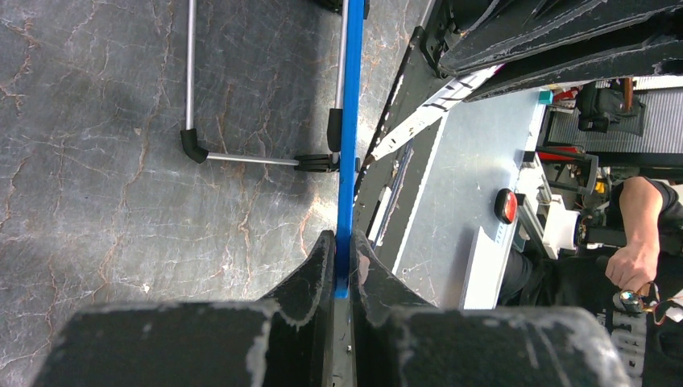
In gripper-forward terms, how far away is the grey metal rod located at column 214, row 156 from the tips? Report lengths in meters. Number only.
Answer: 0.108
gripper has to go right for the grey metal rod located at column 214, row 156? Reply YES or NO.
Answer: NO
